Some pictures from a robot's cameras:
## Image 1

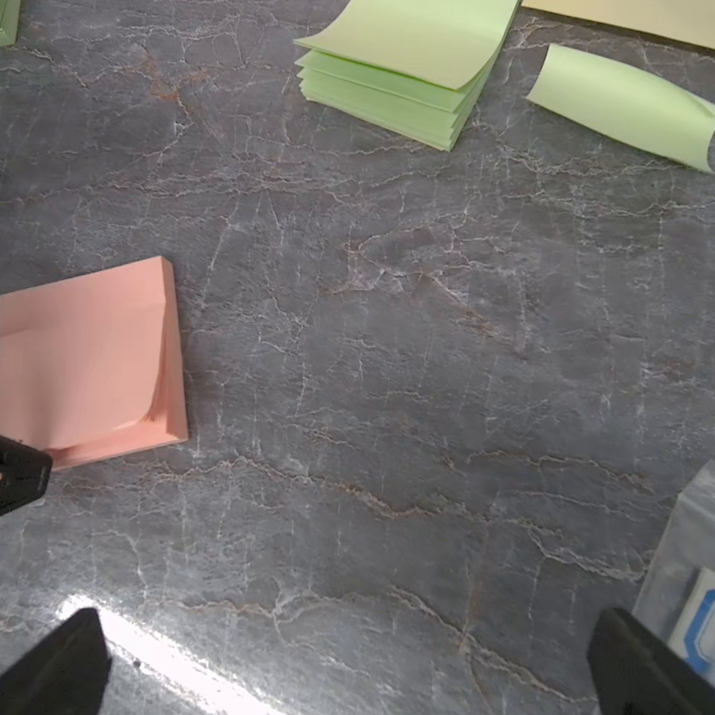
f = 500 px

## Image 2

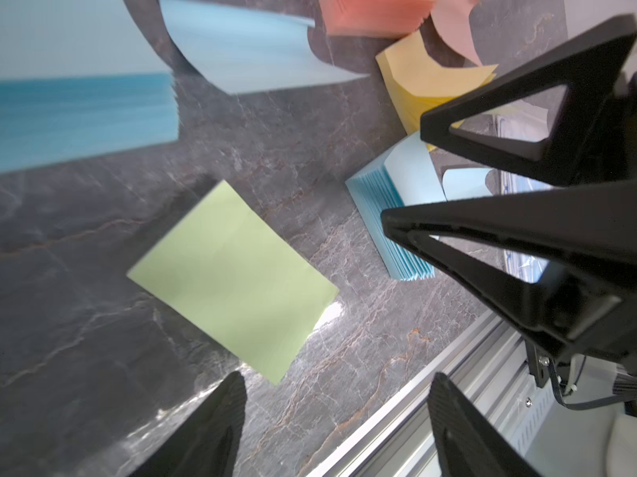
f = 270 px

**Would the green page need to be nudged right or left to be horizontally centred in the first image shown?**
left

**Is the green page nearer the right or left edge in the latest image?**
left

